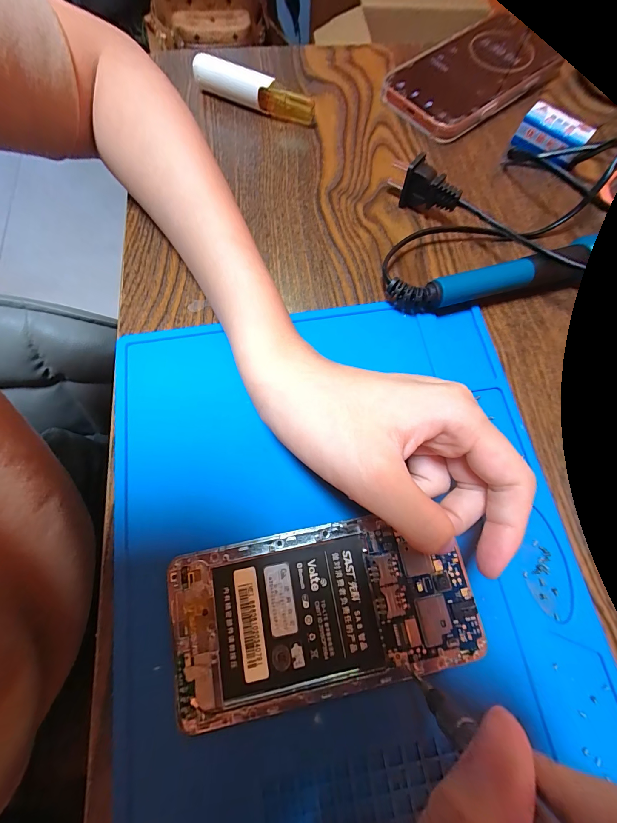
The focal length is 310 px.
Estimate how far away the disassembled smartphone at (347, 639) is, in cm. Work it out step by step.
Edges: (173, 651), (468, 579)
True size across the view ~ 14.3 cm
Size in the image = sqrt((468 - 173)**2 + (651 - 579)**2) = 304 px
Depth = focal length * true size / size in the image = 310 * 14.3 / 304 = 14.6 cm
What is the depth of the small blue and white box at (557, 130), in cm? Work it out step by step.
Edges: (526, 113), (584, 145)
True size across the view ~ 5.0 cm
Size in the image = sqrt((584 - 526)**2 + (145 - 113)**2) = 66 px
Depth = focal length * true size / size in the image = 310 * 5.0 / 66 = 23.5 cm
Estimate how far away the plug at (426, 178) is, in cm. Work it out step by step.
Edges: (399, 192), (461, 192)
True size across the view ~ 4.3 cm
Size in the image = 461 - 399 = 62 px
Depth = focal length * true size / size in the image = 310 * 4.3 / 62 = 21.5 cm
